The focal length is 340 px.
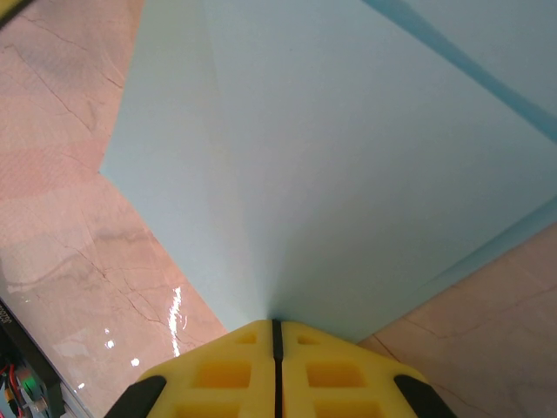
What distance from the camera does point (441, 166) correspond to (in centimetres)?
5.7

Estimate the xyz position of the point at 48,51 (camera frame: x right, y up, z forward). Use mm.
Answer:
(-83, 58, 124)

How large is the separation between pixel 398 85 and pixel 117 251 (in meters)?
0.124

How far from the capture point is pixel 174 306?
0.125 metres

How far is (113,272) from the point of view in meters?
0.148

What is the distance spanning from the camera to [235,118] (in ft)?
0.265

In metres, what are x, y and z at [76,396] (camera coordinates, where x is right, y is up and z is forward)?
(-0.150, -0.141, 0.256)

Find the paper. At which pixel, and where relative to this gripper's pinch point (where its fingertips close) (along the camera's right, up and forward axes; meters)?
(331,157), offset (0.010, 0.046, -0.024)

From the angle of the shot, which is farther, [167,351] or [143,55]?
[167,351]

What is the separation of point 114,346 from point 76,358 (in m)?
0.075

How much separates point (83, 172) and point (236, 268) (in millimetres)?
83

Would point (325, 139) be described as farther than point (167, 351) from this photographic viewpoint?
No

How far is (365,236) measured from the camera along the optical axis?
0.229ft

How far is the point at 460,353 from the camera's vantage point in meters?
0.065

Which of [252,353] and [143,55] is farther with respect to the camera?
[143,55]

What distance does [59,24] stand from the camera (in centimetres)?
11.4

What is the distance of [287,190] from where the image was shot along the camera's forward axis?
0.078m
